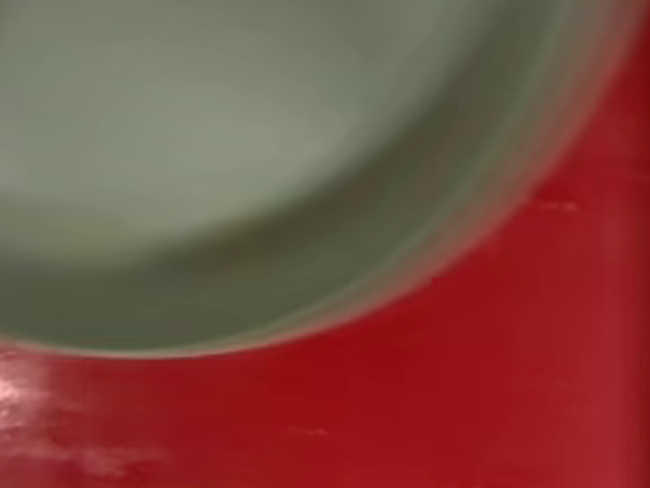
Input: Between point 60,152 and point 273,425, how far is it? Measure in cm. Leave out the unit.
Output: 7.3
Input: Give me the range from the camera to point 258,57. Measure in cm. Leave out the unit.
Output: 15.1
Input: Depth estimate for point 104,466, please. Measure in cm. Leave out the unit.
Output: 21.1
Input: Which has the larger depth value, point 273,425 or point 345,155?
Output: point 273,425
Input: For this image, determine the depth of point 101,3. Measure in cm. Leave out the unit.
Output: 15.4
